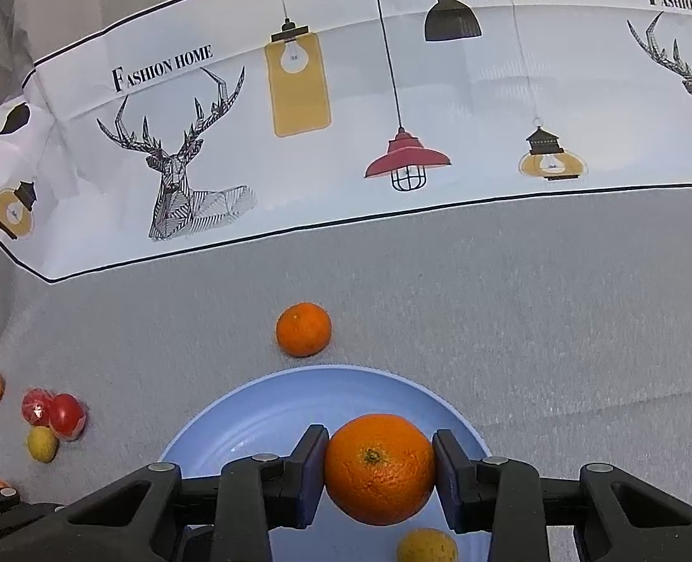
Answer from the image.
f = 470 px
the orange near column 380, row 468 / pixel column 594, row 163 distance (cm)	39.8
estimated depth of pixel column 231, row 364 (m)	0.327
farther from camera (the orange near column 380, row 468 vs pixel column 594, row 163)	pixel column 594, row 163
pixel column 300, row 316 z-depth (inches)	12.3
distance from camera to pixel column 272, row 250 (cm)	40.9
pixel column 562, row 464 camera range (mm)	219
